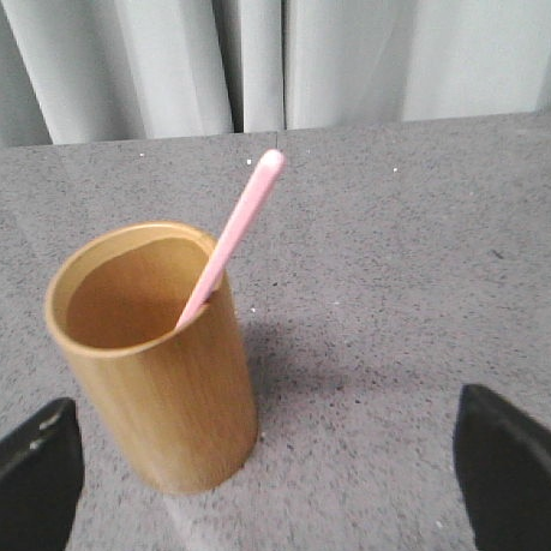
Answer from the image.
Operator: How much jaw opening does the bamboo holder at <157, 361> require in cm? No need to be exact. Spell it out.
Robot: seven centimetres
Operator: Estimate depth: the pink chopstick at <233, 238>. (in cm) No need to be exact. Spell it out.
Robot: twenty-one centimetres
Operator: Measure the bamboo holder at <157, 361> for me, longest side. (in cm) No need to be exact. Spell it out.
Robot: fifteen centimetres
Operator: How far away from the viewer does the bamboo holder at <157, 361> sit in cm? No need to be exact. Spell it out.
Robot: twenty-four centimetres
